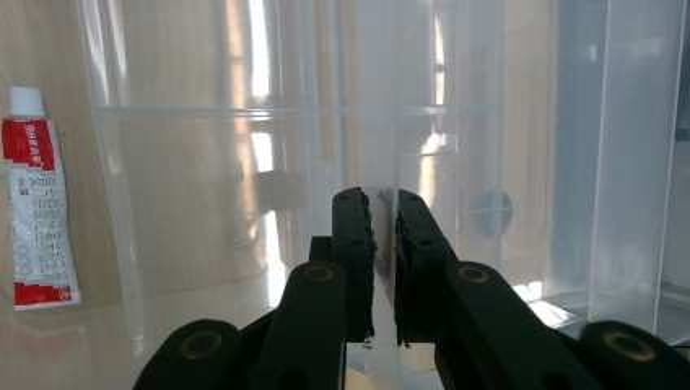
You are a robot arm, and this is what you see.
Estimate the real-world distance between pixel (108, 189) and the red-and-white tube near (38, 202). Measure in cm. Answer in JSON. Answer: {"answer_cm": 3.5}
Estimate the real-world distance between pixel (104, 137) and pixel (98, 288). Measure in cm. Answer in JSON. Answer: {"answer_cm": 9.9}
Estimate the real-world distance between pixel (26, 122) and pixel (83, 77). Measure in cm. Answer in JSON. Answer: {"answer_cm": 4.1}
